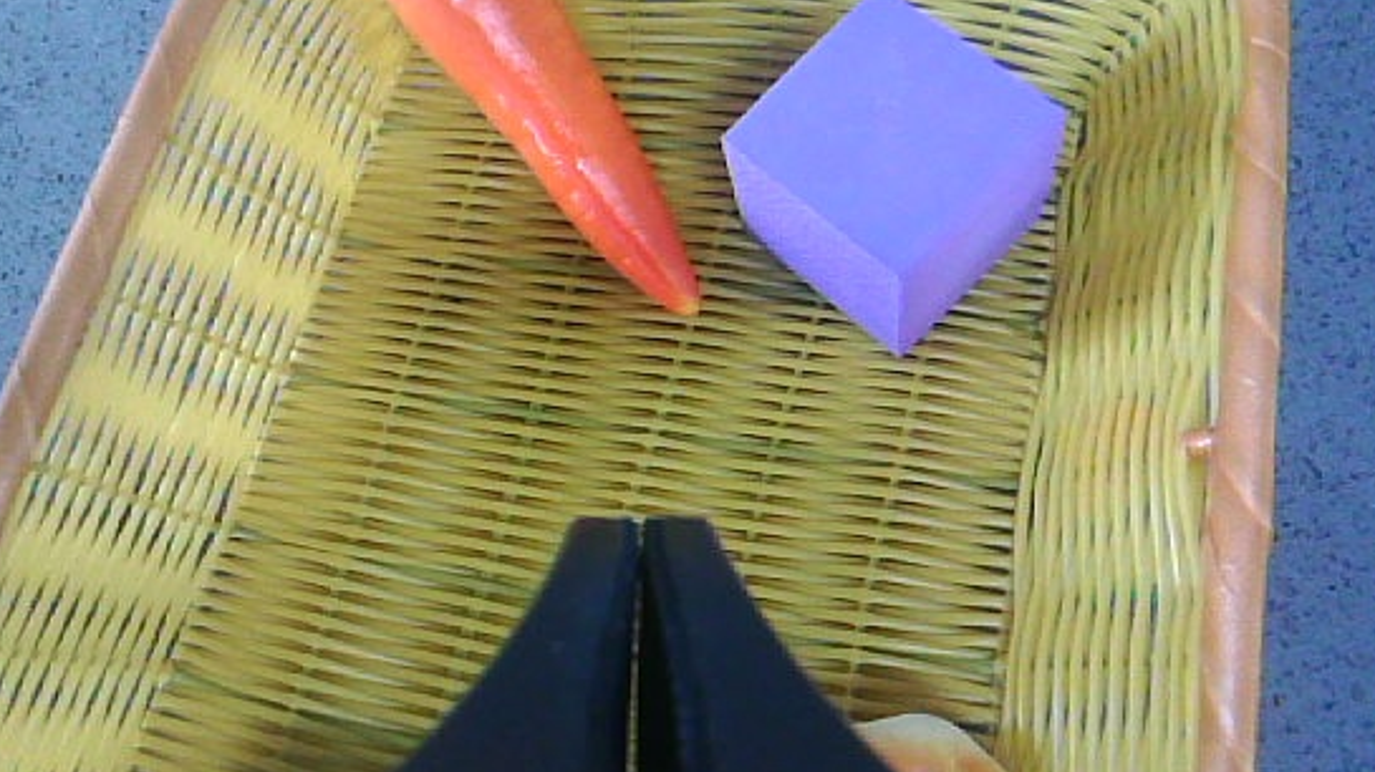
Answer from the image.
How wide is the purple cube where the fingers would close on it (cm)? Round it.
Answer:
around 8 centimeters
